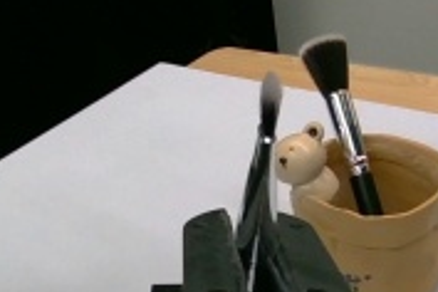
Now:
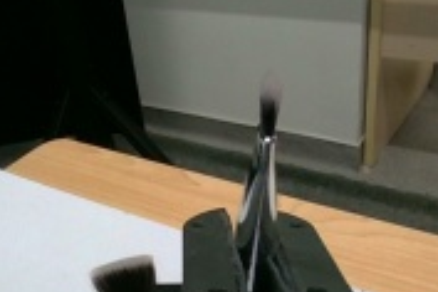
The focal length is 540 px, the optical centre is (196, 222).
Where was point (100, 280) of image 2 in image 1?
[307, 52]
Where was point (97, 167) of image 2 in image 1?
[260, 64]
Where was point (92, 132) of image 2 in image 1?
hidden
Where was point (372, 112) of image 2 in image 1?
out of view
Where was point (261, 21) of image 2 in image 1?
out of view
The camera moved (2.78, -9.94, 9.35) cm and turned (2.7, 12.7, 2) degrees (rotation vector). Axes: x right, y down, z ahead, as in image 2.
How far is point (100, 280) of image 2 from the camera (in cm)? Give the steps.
In image 1: (307, 52)
Lens distortion: small
Without the rotation = (307, 52) rotated by (-2.7, -12.7, -2) degrees = (180, 81)
Parallax in y = 81 - 280 = -199 px
Pixels from centre = 81 - 222 = -141 px
Depth = (focal length × move down - pixels from centre × move ahead) / parallax = (540 × (-9.94) - (-141) × 9.35) / (-199) = (-5367.6 - (-1318.35)) / (-199) = -4049.25 / (-199) = 20.3 cm
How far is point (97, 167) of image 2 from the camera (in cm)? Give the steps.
In image 1: (260, 64)
Lens distortion: small
Without the rotation = (260, 64) rotated by (-2.7, -12.7, -2) degrees = (135, 91)
Parallax in y = 91 - 167 = -76 px
Pixels from centre = 91 - 222 = -131 px
Depth = (focal length × move down - pixels from centre × move ahead) / parallax = (540 × (-9.94) - (-131) × 9.35) / (-76) = (-5367.6 - (-1224.85)) / (-76) = -4142.75 / (-76) = 54.5 cm
